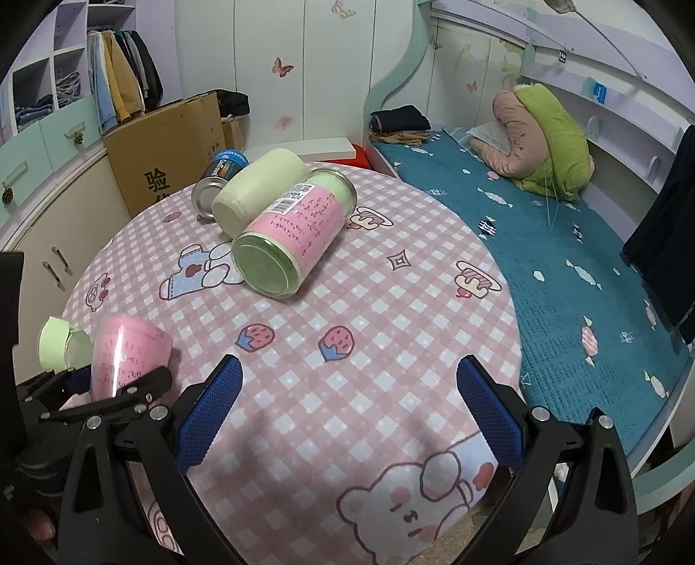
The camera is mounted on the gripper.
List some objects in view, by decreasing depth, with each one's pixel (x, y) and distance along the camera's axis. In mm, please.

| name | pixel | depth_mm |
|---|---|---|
| black folded clothing | [407, 118] | 1262 |
| cardboard box | [233, 127] | 1111 |
| black folded clothing | [233, 104] | 1082 |
| cardboard box | [155, 155] | 741 |
| blue black can | [226, 164] | 309 |
| light green roll | [256, 187] | 256 |
| pink labeled jar | [276, 253] | 193 |

